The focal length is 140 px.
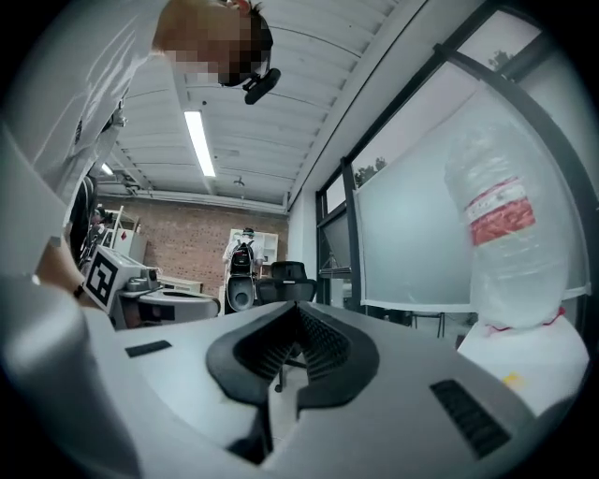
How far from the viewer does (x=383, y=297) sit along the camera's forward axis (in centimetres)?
107.3

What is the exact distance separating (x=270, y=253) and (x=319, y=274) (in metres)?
1.31

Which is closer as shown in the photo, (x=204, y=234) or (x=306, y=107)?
(x=306, y=107)

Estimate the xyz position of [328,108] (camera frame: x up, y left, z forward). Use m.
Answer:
(1.543, -0.387, 1.408)

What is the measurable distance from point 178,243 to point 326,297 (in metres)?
3.33

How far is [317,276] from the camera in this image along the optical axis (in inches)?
88.03

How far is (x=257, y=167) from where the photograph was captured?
2504 millimetres

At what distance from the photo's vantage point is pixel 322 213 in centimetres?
254.4

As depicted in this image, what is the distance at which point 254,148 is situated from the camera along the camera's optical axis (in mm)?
2049

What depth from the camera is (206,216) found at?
3.06m

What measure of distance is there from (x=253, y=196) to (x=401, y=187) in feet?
10.65

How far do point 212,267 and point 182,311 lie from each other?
10.673 feet

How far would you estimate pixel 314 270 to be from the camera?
89.02 inches

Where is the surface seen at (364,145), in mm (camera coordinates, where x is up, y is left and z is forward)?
(1087, -830, 1504)

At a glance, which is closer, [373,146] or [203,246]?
[373,146]

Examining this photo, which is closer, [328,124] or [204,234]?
[328,124]

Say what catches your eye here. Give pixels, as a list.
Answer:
- bottle (511, 239)
- backpack (243, 255)

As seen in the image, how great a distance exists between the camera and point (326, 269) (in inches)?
79.27
